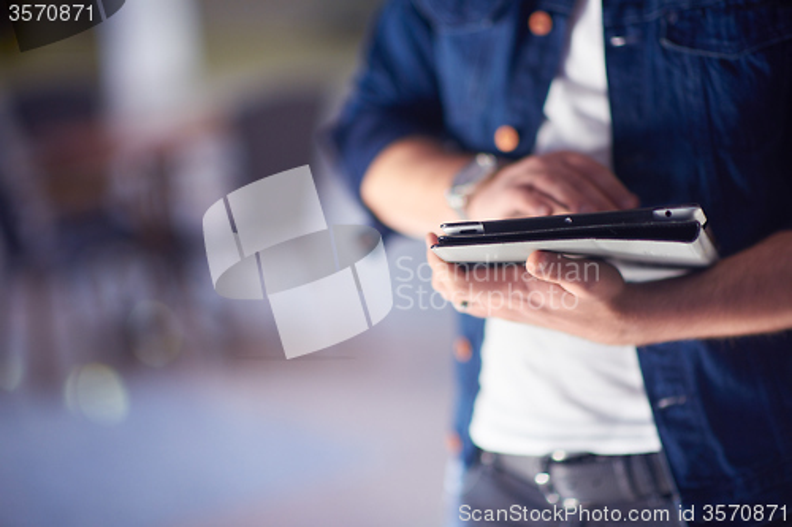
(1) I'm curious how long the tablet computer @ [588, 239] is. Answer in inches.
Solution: 9.4 in
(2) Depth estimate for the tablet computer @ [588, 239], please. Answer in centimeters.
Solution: 78.1 cm
